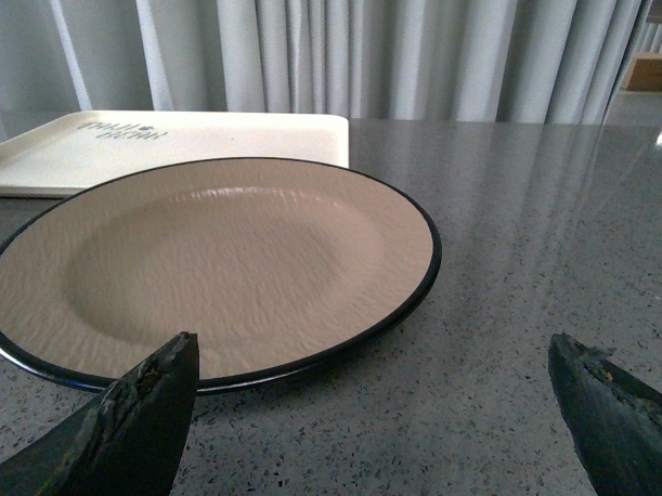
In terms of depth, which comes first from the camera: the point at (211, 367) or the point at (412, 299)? the point at (211, 367)
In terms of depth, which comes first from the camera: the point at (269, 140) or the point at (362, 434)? the point at (362, 434)
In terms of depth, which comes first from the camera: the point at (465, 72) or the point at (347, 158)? the point at (347, 158)
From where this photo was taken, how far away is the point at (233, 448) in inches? 6.8 in
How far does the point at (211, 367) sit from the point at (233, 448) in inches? 1.7 in
